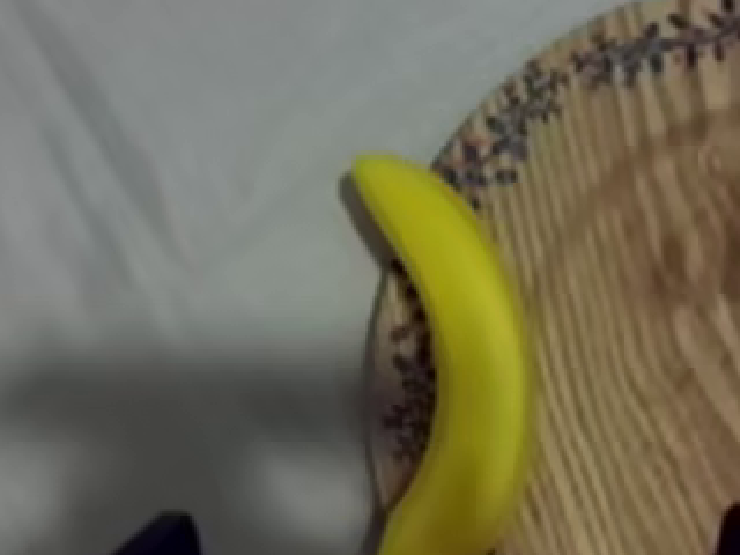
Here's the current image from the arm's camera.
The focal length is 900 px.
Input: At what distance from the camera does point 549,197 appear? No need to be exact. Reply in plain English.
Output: 35 cm.
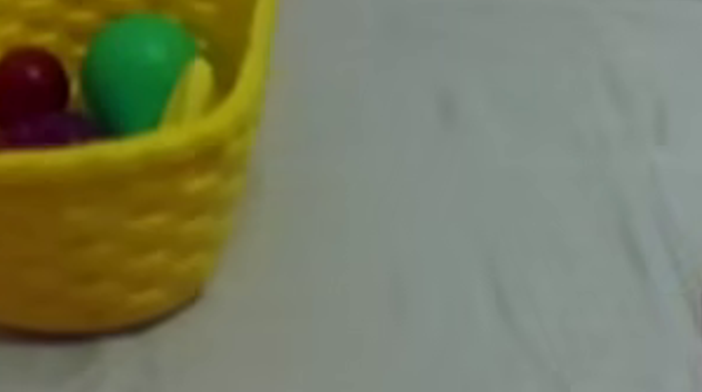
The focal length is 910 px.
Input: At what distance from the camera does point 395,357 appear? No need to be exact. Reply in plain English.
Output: 39 cm.
